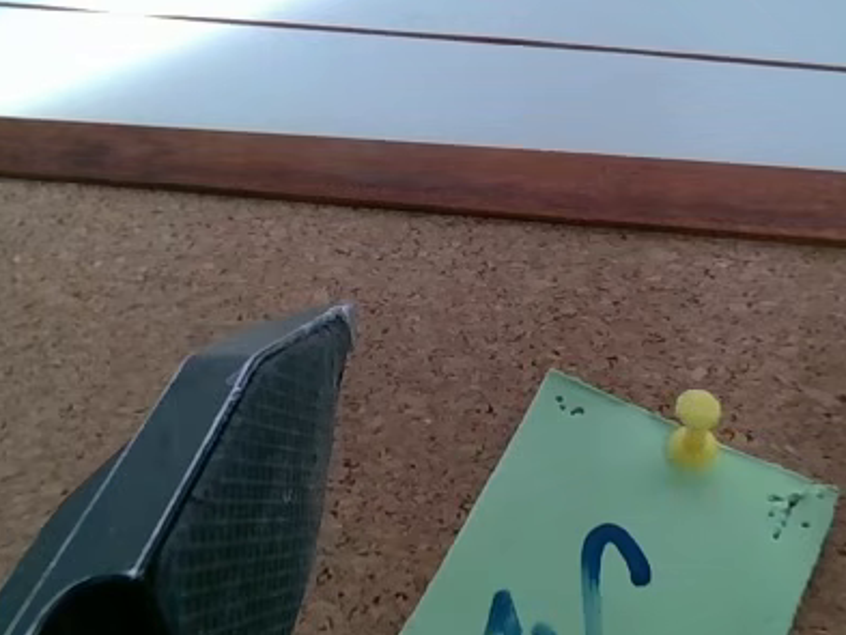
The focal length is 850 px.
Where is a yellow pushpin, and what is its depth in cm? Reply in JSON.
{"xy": [692, 446], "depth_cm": 13.6}
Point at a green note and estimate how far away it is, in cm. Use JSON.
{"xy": [625, 586], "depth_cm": 12.7}
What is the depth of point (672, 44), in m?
0.211
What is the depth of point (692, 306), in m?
0.155
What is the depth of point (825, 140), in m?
0.187
